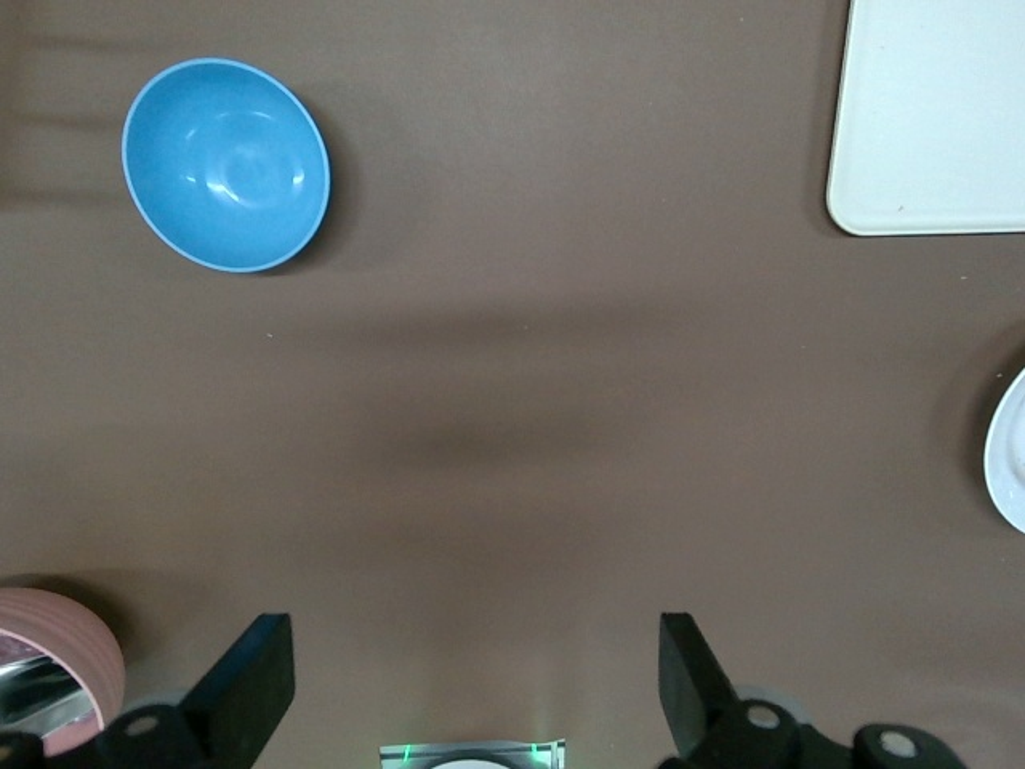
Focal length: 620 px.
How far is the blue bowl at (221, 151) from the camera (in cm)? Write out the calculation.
True size ~ 13.4 cm
Edges: (156, 233), (293, 96)
Size in pixels = sqrt((293 - 156)**2 + (233 - 96)**2) = 194 px
Distance from the camera = focal length * true size / size in pixels = 620 * 13.4 / 194 = 42.8 cm
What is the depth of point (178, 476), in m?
0.53
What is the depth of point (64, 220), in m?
0.47
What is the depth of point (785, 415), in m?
0.54
